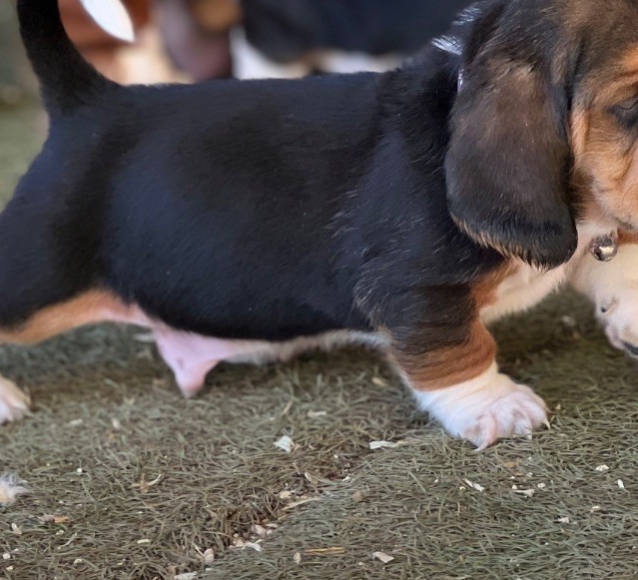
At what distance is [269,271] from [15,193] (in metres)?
0.53

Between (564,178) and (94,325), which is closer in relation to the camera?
(564,178)

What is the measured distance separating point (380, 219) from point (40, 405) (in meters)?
0.83

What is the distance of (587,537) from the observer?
200 centimetres

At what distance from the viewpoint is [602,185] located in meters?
2.10

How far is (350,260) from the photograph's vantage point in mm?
2251

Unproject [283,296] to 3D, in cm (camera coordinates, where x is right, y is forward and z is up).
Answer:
(-6, 234, -1)

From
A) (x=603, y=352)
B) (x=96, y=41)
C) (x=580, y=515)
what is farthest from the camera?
(x=96, y=41)

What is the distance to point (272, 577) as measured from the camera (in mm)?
2006

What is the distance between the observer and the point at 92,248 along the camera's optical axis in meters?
2.41

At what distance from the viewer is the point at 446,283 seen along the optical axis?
218 cm

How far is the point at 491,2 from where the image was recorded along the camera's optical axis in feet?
7.16

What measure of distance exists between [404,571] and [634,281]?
0.72 m

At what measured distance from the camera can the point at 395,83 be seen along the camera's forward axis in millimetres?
2265

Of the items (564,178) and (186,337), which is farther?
(186,337)

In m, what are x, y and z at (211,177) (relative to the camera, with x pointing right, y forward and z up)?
(-0.19, 2.33, 0.20)

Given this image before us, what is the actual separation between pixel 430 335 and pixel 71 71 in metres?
0.84

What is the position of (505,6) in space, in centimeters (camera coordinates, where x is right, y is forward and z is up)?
(30, 210, 46)

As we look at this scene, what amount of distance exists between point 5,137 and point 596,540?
268 centimetres

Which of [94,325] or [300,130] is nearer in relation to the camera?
[300,130]

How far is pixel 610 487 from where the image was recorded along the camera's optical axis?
210 centimetres

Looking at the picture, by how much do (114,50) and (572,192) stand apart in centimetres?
226

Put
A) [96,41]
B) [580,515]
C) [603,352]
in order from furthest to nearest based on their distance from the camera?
1. [96,41]
2. [603,352]
3. [580,515]
